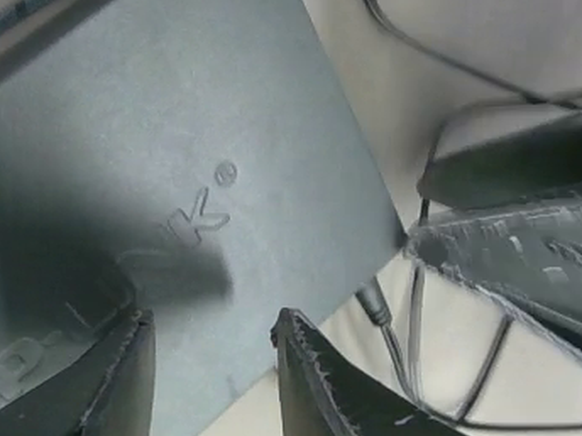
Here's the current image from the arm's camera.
What depth does the camera see the point at (63, 269) at? Use mm.
Answer: 133
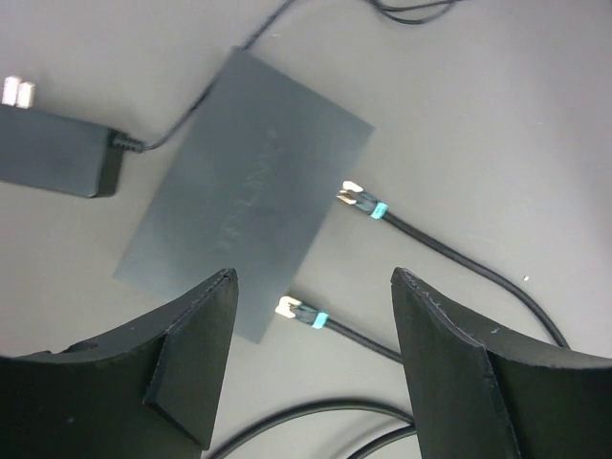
What depth does the camera see the point at (140, 170) at? Use mm.
Answer: 244
